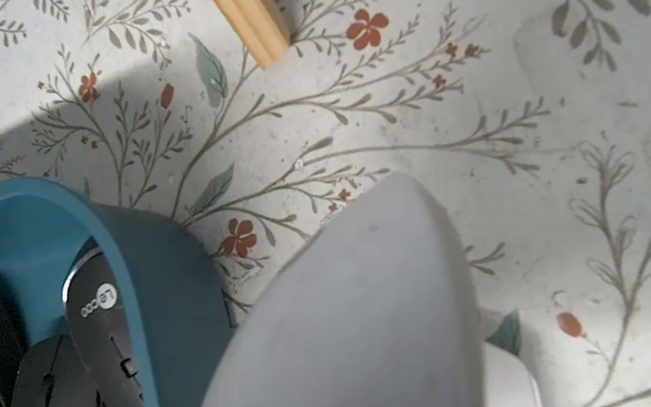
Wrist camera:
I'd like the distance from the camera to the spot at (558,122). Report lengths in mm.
Its depth is about 163 millimetres.
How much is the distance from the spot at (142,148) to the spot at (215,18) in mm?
Somewhere around 63 millimetres.
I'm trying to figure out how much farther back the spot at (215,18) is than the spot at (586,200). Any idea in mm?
Something like 53 millimetres.
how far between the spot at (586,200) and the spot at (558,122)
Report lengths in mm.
It's about 24 millimetres.
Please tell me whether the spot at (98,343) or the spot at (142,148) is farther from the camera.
The spot at (142,148) is further.
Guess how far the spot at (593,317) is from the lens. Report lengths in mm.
The depth is 157 millimetres.
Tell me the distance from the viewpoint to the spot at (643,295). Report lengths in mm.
The spot at (643,295) sits about 152 millimetres away.
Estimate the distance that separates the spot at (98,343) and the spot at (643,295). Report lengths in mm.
I get 192 millimetres.
